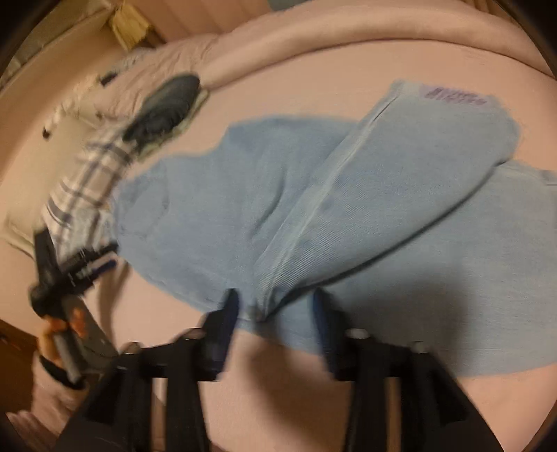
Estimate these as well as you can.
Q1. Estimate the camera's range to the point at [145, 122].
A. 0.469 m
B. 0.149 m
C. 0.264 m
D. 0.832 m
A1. A. 0.469 m

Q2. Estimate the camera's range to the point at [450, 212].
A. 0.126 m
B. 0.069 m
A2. A. 0.126 m

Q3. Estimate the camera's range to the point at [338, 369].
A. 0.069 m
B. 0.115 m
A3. A. 0.069 m

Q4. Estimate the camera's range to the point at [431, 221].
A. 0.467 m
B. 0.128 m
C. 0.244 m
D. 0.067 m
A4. B. 0.128 m

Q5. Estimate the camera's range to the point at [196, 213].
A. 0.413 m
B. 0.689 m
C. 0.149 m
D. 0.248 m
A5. D. 0.248 m

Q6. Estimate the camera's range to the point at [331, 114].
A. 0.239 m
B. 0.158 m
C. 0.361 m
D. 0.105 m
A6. A. 0.239 m

